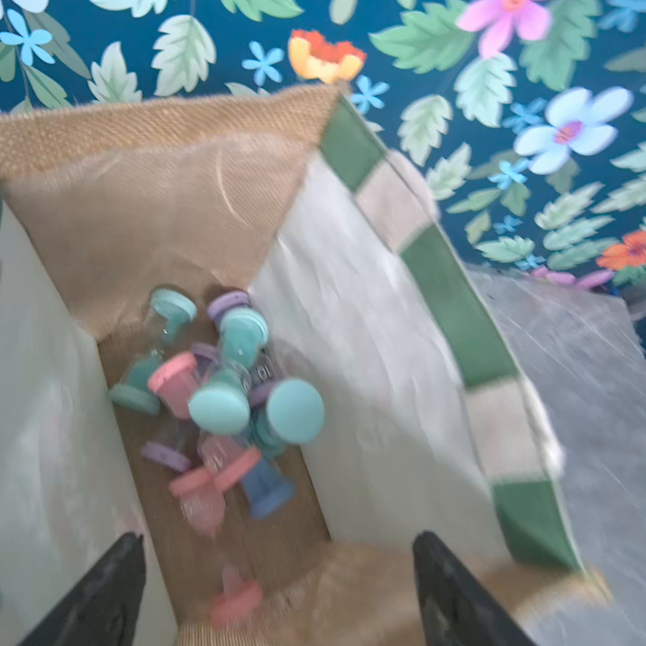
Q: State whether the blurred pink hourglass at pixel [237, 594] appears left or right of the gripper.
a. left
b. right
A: a. left
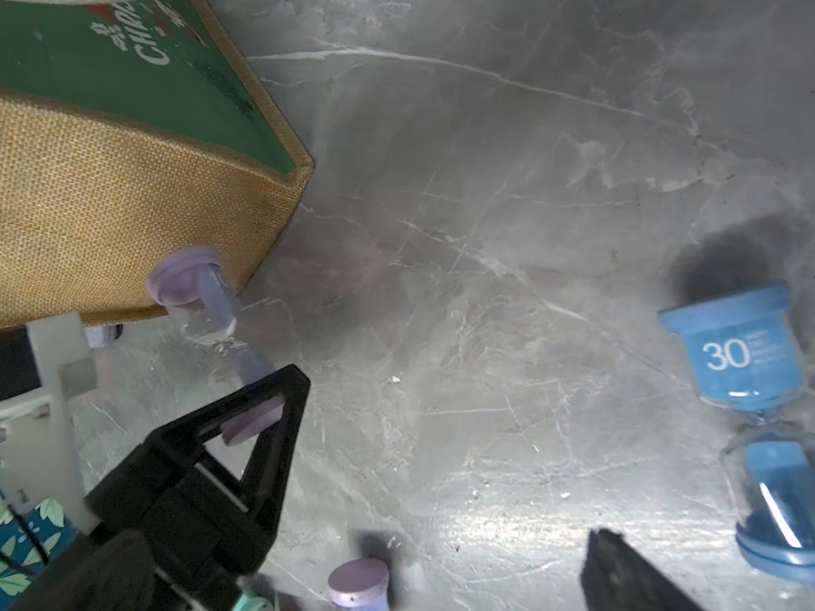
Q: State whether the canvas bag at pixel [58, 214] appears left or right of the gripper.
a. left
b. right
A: a. left
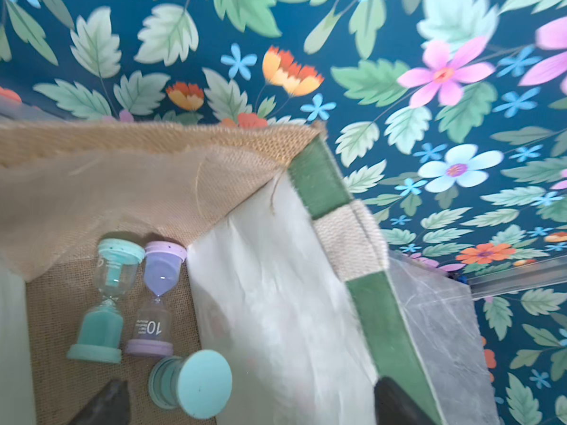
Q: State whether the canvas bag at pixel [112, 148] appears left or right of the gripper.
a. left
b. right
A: a. left
